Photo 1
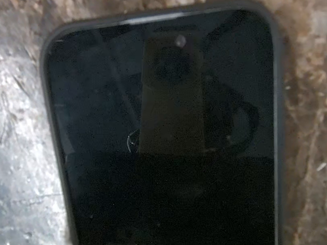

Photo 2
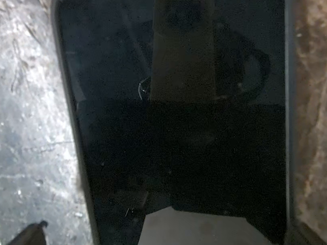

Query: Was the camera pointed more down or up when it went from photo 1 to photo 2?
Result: down
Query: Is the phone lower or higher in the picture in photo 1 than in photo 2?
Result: lower
